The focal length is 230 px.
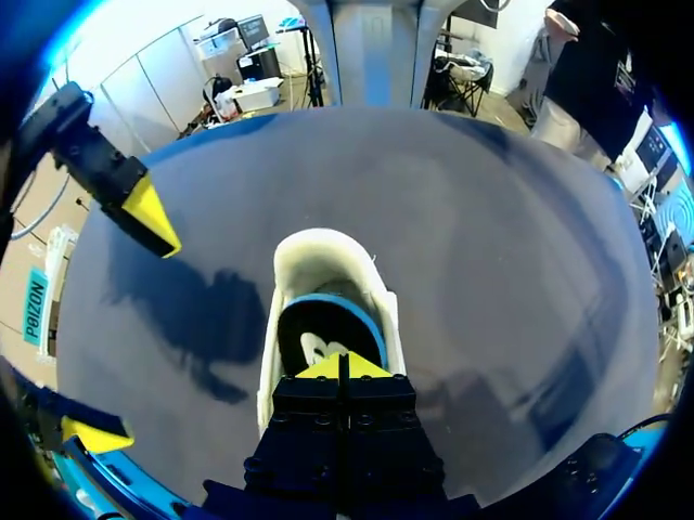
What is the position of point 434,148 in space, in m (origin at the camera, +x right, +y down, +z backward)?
(0.127, -0.166, -0.280)

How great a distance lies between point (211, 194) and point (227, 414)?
0.28 m

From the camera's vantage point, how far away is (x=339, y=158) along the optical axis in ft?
0.92

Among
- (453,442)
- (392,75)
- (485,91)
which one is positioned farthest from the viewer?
(485,91)

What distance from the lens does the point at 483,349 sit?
0.579ft

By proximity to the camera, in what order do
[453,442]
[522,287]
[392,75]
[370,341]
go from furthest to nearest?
[392,75] > [522,287] > [453,442] > [370,341]

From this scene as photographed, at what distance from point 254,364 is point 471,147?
1.317 ft

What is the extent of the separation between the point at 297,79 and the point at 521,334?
120.40 inches

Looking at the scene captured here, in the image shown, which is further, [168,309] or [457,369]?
[168,309]

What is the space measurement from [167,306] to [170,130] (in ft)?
8.07

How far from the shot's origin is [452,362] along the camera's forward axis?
0.577 ft

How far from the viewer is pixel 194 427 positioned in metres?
0.16

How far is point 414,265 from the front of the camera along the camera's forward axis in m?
0.21

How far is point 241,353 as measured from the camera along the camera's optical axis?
0.633 ft

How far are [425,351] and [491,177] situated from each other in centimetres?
25.1

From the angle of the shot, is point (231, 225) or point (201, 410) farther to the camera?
point (231, 225)

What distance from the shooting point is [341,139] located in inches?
11.72

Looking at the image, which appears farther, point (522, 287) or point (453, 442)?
point (522, 287)

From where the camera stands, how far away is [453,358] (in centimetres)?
17.7

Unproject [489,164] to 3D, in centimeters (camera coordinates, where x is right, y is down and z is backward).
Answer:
(21.3, -14.9, -26.6)

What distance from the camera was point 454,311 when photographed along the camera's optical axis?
194 mm

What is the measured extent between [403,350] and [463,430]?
0.10m

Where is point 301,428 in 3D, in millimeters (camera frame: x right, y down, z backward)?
(-14, 54, -60)
